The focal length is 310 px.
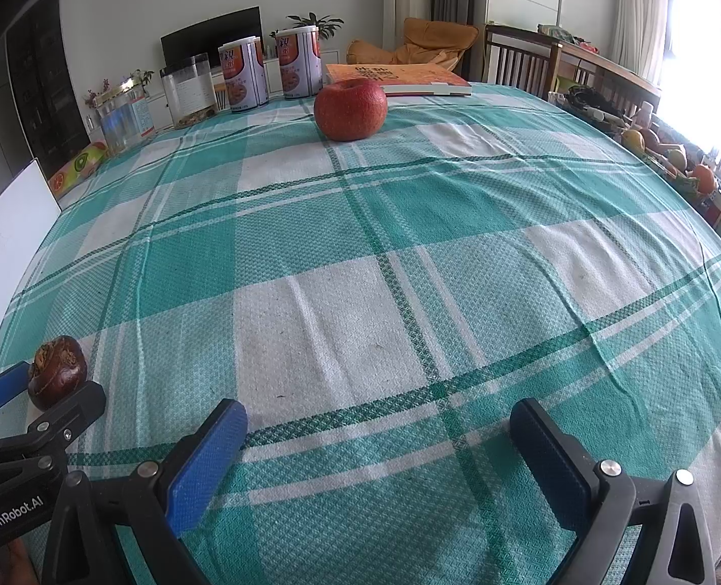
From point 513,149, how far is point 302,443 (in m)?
0.30

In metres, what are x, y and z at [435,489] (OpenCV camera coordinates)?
(0.025, 0.066, 0.088)

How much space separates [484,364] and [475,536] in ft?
0.23

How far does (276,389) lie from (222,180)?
0.20m

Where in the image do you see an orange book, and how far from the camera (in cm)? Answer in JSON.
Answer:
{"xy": [397, 77], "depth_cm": 38.6}

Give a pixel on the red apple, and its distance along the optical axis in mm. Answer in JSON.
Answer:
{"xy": [350, 109], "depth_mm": 236}

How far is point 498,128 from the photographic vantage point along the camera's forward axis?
0.29m

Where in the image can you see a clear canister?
(189,96)

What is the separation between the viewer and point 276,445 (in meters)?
0.10

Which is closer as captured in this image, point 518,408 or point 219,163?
point 518,408

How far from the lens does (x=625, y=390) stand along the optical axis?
3.93 inches

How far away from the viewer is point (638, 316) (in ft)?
0.41

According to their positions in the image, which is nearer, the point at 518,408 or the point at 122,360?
the point at 518,408

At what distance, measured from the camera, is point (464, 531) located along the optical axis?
7.7 cm

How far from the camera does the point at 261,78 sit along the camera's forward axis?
1.230ft

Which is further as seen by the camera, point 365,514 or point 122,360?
point 122,360

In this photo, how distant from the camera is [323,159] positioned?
240mm

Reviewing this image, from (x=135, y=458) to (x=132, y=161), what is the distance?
425 mm

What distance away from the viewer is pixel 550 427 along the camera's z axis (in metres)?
0.08

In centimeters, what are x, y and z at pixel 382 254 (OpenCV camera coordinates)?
(1.1, -2.0, 16.3)
